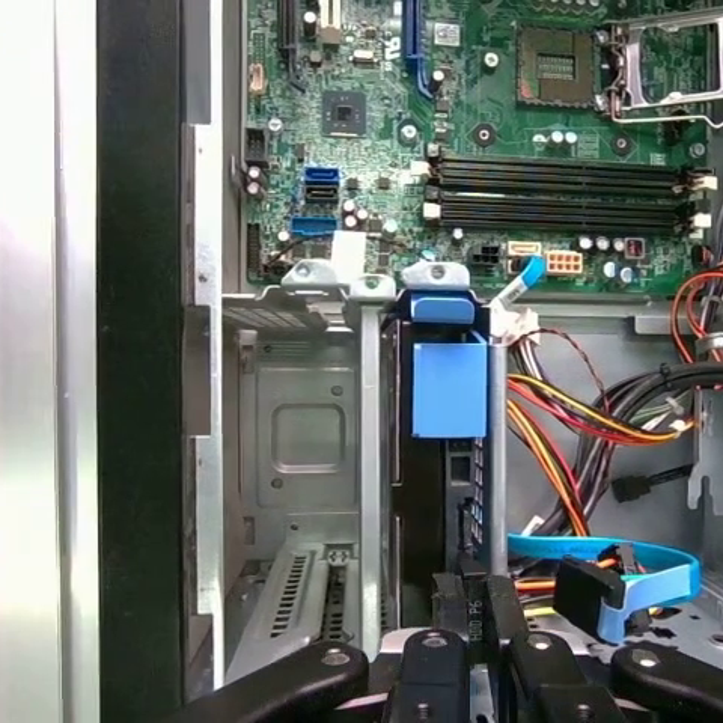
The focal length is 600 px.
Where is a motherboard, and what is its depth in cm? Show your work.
Pixel: (437, 128)
Edges: (244, 147), (707, 147)
Size in the image = 707 - 244 = 463 px
Actual size ≈ 24.6 cm
Distance = focal length * actual size / size in the image = 600 * 24.6 / 463 = 31.9 cm
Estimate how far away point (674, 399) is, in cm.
29.8
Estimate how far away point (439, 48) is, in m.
0.310
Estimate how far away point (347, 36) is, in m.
0.303
